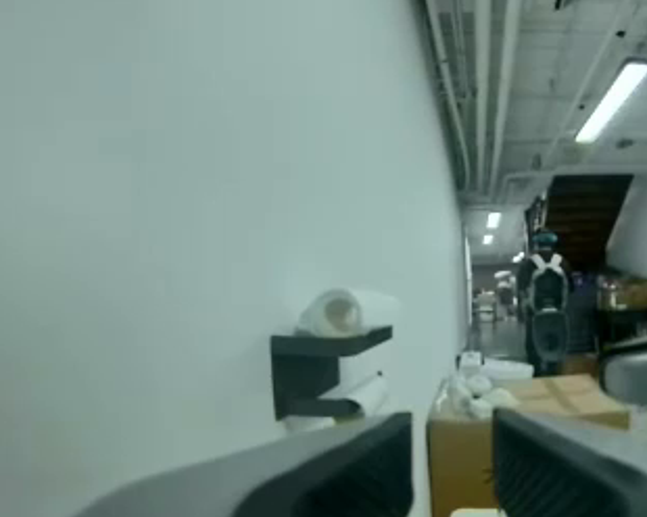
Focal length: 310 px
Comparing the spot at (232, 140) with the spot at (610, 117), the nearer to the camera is the spot at (232, 140).
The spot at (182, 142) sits 267 mm from the camera.
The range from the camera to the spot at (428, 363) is 1216 mm.
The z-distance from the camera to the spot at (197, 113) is 278 mm.
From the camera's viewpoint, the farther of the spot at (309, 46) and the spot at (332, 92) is the spot at (332, 92).
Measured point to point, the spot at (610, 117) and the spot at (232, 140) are 2771 mm apart.
